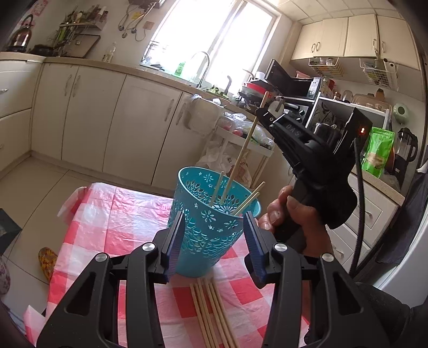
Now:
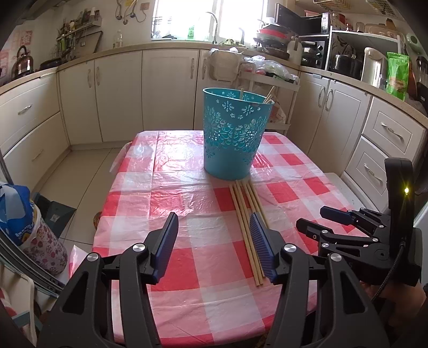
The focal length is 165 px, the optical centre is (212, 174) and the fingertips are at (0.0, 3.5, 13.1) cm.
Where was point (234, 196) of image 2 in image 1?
[195, 298]
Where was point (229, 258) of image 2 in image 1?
out of view
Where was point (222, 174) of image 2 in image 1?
[183, 271]
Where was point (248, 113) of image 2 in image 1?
[230, 227]
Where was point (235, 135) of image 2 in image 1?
[208, 245]
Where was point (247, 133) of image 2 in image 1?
[223, 244]
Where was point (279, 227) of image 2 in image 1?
[242, 331]
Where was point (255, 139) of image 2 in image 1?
[228, 247]
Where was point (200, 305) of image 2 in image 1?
out of view
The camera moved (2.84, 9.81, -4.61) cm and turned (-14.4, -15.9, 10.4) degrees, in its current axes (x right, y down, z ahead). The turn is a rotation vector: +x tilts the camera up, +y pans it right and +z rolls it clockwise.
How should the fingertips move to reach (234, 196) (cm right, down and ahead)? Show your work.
In image 1: (195, 298)
Lens distortion: too large to triangulate
Depth: about 28.7 cm
Right of the camera = (x - centre x) * depth / focal length = (234 - 212) * 28.7 / 165 = 3.8 cm
Down from the camera = (y - centre y) * depth / focal length = (196 - 174) * 28.7 / 165 = 3.8 cm
From the fingertips = (right, down, depth) - fingertips = (3.8, 3.8, 28.7) - (0.0, 3.5, 13.1) = (3.8, 0.3, 15.6) cm
If I closed now, would that point be between the fingertips? no
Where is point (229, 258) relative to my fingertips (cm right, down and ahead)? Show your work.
In image 1: out of view, so can't triangulate
Depth: about 19.1 cm
Right of the camera: about 2.1 cm
Down from the camera: about 10.7 cm
From the fingertips = (right, down, depth) - fingertips = (2.1, 10.7, 19.1) - (0.0, 3.5, 13.1) = (2.1, 7.2, 6.0) cm
If I closed now, would that point be between the fingertips? no
